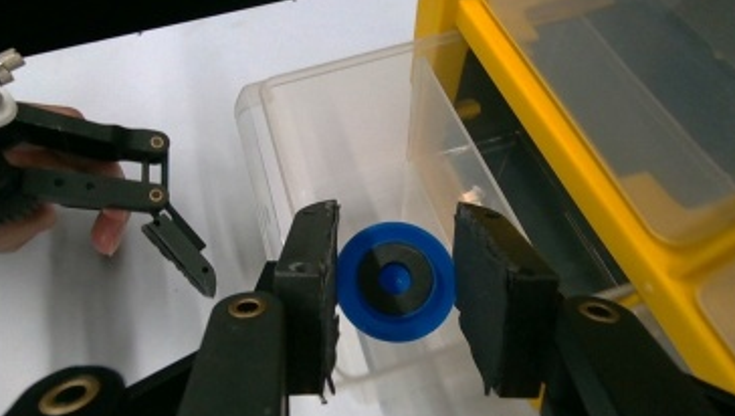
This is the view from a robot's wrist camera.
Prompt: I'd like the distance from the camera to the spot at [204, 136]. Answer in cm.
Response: 29.1 centimeters

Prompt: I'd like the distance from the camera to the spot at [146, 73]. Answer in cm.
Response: 32.0 centimeters

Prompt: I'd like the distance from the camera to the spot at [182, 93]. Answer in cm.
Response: 31.0 centimeters

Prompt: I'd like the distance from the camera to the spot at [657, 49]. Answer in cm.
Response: 10.6 centimeters

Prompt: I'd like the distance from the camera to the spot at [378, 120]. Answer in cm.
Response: 21.6 centimeters

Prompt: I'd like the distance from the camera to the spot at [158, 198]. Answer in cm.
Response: 17.5 centimeters

